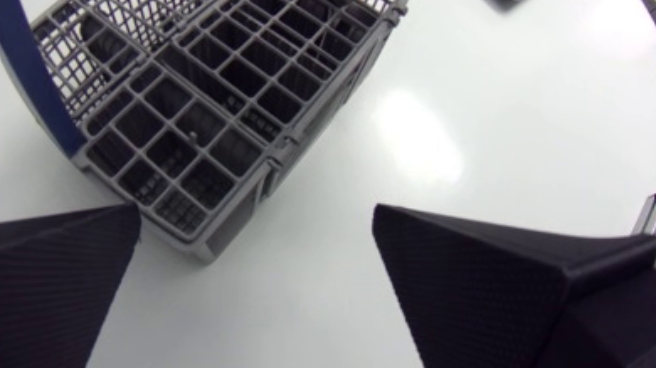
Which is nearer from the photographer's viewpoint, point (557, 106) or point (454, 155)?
point (454, 155)

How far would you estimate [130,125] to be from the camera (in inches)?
5.66

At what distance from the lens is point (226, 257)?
0.821 feet

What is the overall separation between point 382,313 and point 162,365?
155 millimetres

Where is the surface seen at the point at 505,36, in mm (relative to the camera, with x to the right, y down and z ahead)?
(209, -155, 378)

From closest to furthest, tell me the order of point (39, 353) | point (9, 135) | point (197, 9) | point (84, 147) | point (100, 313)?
point (39, 353), point (100, 313), point (84, 147), point (197, 9), point (9, 135)

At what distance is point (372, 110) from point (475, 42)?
156 mm

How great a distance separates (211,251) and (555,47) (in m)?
0.45

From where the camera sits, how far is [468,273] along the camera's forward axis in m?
0.07

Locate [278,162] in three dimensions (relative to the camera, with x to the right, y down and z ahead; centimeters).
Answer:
(-2.0, -0.9, 15.3)

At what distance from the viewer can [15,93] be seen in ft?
0.79

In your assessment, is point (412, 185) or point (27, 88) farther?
point (412, 185)

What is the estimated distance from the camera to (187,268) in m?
0.24

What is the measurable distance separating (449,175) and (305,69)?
0.609 ft

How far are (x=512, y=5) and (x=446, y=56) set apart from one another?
159 millimetres

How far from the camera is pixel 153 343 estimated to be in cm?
22.2

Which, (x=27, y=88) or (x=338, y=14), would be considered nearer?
(x=27, y=88)

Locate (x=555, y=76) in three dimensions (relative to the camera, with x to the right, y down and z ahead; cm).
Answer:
(27.5, -11.0, 38.0)

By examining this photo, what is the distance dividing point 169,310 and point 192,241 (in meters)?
0.13

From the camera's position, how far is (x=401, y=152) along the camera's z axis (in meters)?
0.30

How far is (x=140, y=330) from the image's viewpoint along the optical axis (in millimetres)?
222

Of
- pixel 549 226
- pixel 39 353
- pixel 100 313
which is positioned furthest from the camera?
pixel 549 226

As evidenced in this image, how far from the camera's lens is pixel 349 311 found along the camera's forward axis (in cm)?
25.9
